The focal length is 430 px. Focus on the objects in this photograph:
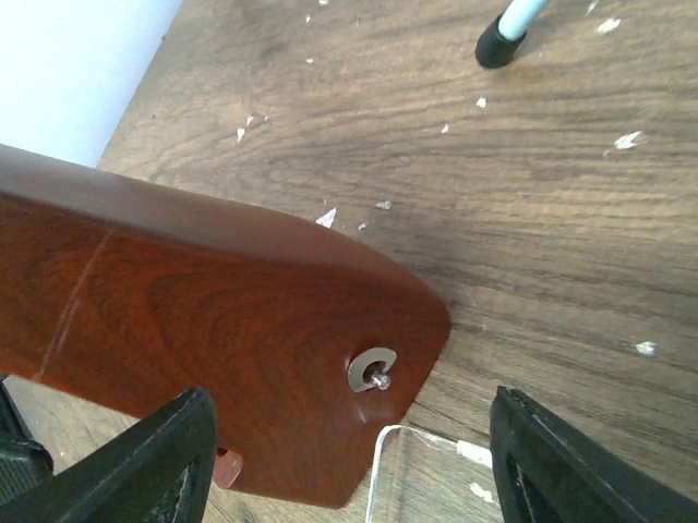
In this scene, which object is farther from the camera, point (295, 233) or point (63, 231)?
point (295, 233)

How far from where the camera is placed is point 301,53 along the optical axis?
367 mm

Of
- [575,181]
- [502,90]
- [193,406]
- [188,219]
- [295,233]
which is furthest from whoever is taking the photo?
[502,90]

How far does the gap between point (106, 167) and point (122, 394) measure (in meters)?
0.56

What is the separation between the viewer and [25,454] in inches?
5.11

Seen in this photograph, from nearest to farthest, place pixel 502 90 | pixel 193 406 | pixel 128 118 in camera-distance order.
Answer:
pixel 193 406
pixel 502 90
pixel 128 118

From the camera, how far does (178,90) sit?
519 millimetres

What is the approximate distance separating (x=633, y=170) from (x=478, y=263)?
7.1 cm

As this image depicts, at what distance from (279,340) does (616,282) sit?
0.410ft

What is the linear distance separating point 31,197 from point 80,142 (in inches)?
26.42

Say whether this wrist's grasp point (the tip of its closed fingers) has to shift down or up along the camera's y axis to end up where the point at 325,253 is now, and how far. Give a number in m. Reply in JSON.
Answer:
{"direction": "up", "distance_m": 0.037}

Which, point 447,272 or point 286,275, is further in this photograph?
point 447,272

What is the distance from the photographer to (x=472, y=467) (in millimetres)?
163

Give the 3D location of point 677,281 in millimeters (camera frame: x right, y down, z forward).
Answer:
(115, 7, 146)

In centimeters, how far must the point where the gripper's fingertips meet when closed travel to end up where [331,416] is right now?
6.8

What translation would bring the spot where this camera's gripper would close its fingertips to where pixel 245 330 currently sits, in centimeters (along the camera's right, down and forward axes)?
(-3.1, -1.4, 2.9)

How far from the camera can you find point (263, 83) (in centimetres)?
38.9

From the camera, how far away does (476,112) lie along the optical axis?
8.95 inches

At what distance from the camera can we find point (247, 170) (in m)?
0.35

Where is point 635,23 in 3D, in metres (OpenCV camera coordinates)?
(0.131, -0.108, 0.191)

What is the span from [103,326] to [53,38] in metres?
0.70

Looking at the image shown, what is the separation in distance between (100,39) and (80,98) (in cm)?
9.7

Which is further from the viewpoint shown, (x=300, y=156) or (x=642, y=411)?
(x=300, y=156)

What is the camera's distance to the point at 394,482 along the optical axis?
18.0 cm

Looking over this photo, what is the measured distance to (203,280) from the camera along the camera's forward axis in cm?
11.3

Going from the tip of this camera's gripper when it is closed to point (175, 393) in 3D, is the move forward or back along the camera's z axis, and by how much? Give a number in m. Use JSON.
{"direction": "forward", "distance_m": 0.024}

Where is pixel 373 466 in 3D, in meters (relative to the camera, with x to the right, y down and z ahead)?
(0.011, 0.089, 0.182)
